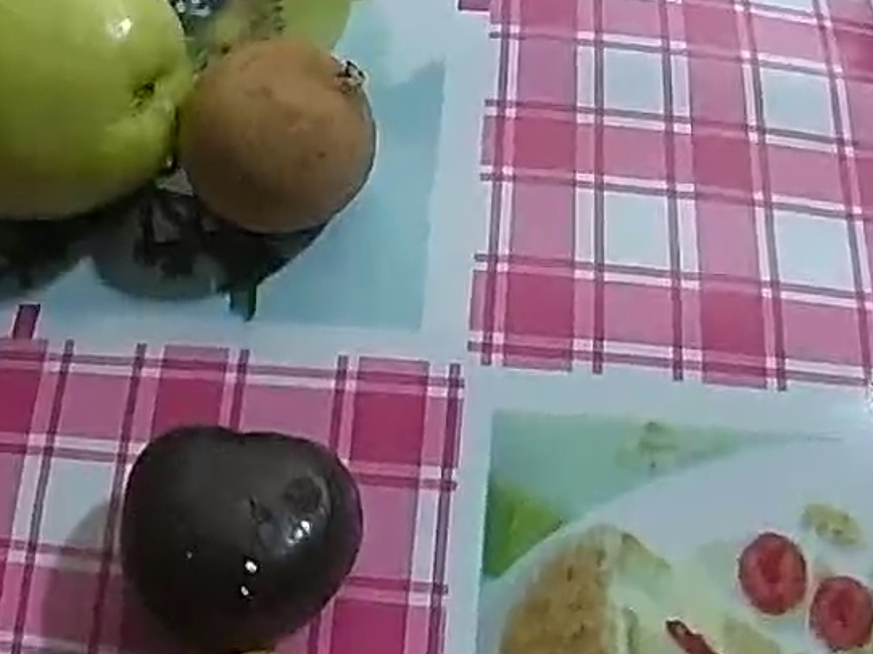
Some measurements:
For the kiwi-like brown fruit at (276, 118), the width is twenty-four millimetres.
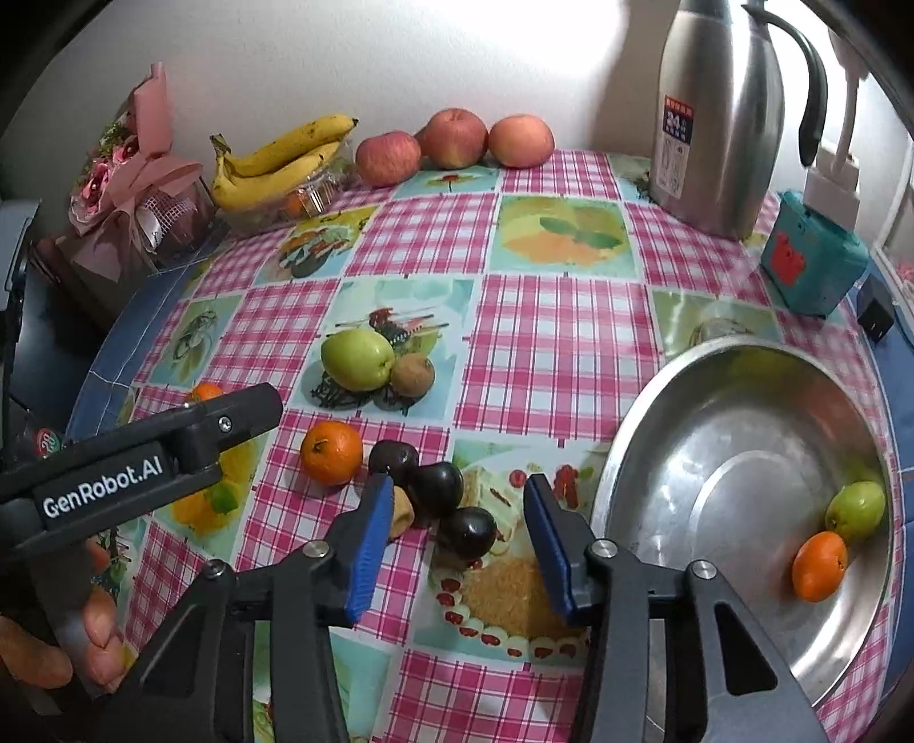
For the small brown fruit at (414, 372), the width is twenty-five millimetres.
